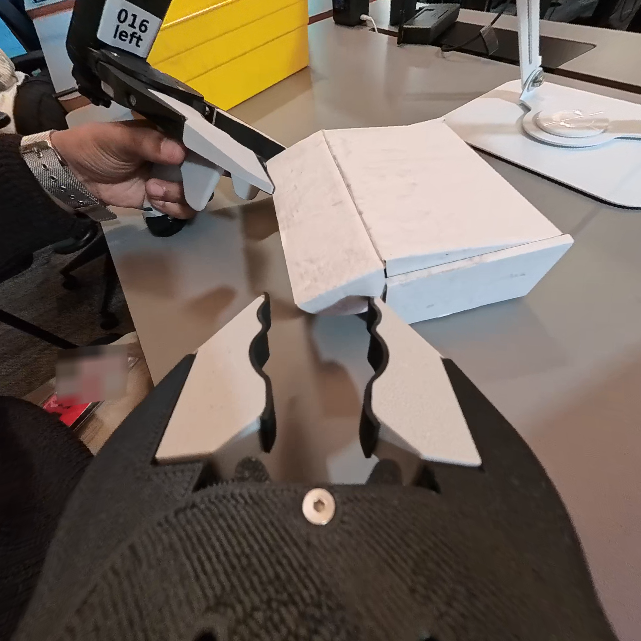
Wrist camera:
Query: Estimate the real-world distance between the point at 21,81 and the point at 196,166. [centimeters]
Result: 102.4 cm.
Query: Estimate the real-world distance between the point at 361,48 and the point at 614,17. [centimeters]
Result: 192.8 cm.
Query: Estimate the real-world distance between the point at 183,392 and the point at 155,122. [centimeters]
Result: 19.3 cm.
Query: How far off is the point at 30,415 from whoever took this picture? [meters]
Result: 0.234 m.
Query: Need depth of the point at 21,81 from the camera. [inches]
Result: 28.1 in.
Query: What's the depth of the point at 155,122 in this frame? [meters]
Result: 0.176 m.
